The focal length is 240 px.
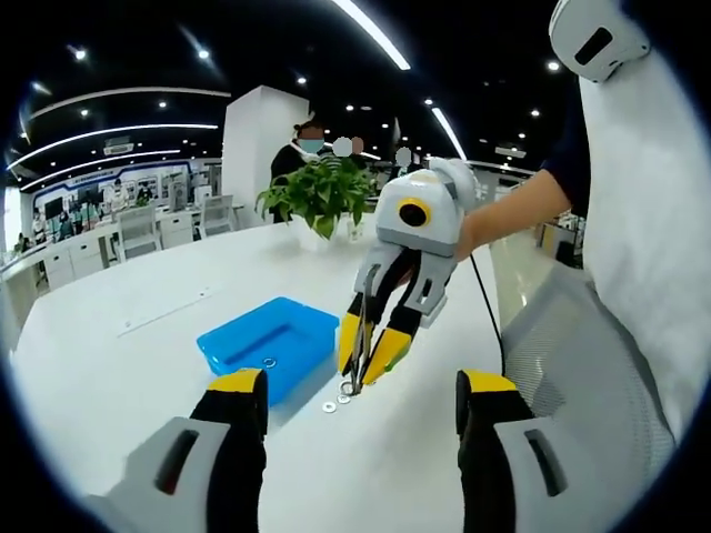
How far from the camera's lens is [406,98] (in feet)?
10.771

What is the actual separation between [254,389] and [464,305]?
0.478m

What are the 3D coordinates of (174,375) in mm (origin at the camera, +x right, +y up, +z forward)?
(-254, -149, 220)

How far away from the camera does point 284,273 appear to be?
602 mm

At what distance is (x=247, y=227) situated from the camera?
301.0cm

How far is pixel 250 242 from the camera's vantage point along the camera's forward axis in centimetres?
91.7

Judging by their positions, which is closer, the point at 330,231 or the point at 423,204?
the point at 423,204

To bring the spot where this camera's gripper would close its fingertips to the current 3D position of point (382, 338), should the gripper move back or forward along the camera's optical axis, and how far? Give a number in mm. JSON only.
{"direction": "forward", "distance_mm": 52}

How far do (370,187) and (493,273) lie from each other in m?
0.512

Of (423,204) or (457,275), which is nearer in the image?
(423,204)

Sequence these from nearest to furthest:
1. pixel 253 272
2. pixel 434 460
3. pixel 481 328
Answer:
pixel 434 460 → pixel 481 328 → pixel 253 272

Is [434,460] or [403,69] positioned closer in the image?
[434,460]

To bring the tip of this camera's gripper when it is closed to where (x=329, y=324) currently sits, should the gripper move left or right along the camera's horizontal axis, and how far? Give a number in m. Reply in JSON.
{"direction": "left", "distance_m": 0.047}

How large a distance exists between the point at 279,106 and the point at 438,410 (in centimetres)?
384.3

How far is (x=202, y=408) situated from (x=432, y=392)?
0.865ft

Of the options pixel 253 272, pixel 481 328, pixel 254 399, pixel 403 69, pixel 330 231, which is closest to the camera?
pixel 254 399

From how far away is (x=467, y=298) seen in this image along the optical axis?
0.507 meters

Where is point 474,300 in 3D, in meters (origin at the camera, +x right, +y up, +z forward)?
(0.270, -0.077, 0.500)

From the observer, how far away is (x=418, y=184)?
17.1 centimetres

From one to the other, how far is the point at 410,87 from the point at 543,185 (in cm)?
394.5

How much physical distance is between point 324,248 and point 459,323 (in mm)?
569

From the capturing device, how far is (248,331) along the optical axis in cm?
30.9

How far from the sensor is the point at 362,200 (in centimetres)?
74.0

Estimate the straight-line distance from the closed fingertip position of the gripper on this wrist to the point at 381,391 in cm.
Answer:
17.1

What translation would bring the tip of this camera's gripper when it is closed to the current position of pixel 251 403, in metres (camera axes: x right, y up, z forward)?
(-0.045, 0.006, -0.043)

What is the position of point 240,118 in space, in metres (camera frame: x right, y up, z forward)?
(-1.828, 2.293, 2.711)

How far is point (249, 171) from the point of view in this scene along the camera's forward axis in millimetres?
2802
